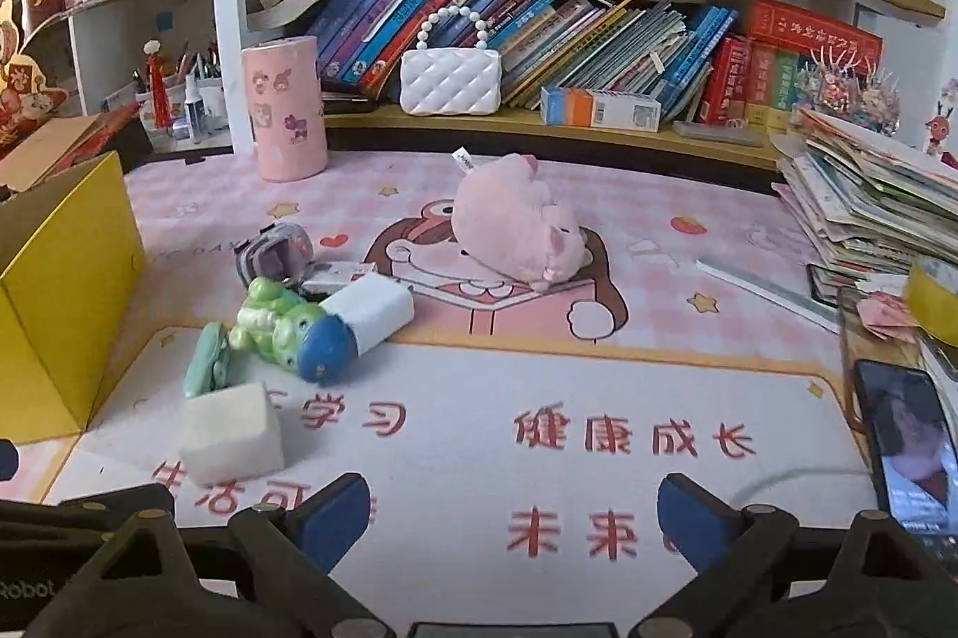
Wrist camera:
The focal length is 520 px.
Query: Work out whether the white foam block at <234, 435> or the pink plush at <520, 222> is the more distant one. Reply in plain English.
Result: I'd go with the pink plush.
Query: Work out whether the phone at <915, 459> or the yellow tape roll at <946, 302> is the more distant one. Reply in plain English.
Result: It would be the yellow tape roll.
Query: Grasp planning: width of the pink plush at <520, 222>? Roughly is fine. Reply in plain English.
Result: I'd put it at 0.09 metres.
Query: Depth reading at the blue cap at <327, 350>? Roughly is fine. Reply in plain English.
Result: Its depth is about 0.28 metres.
